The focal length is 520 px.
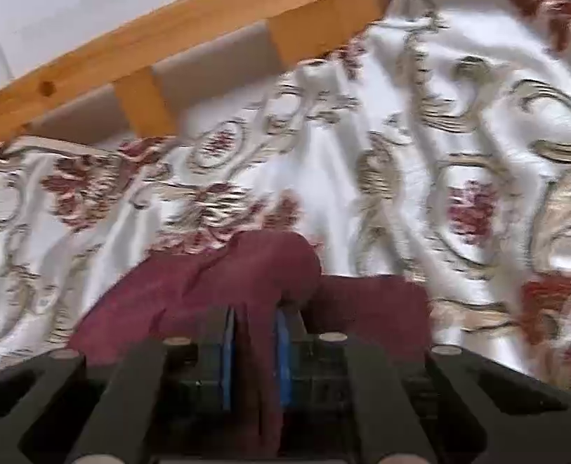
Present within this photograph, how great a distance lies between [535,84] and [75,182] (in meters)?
0.478

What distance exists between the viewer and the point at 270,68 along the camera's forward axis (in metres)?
0.557

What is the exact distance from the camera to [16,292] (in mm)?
454

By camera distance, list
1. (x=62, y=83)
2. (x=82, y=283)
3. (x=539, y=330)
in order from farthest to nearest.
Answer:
(x=62, y=83) > (x=82, y=283) > (x=539, y=330)

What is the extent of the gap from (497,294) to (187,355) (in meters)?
0.194

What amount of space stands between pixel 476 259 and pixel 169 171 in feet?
1.044

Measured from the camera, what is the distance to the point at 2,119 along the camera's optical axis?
0.580 metres

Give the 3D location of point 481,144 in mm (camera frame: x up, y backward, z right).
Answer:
(49, -285, 114)

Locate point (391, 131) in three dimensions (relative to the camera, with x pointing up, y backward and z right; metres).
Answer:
(0.067, -0.344, 0.072)

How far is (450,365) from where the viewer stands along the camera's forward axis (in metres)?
0.085

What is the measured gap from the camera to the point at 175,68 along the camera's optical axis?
56.2 cm

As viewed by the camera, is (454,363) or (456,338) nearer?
(454,363)

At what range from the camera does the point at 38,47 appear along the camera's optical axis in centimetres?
60.3

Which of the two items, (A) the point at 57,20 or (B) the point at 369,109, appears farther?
(A) the point at 57,20

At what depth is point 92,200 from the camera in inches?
21.13

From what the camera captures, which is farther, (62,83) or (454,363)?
(62,83)

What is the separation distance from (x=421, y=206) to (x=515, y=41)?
12.3 centimetres

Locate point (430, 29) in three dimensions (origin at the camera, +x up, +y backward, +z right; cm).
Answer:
(15.2, -36.6, 11.2)

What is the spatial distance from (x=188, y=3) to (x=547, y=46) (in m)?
0.374

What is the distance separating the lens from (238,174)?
430 millimetres

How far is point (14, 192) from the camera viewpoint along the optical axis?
21.42 inches

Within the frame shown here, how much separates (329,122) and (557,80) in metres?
0.174

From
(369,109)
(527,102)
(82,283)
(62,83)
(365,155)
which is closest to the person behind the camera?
(527,102)
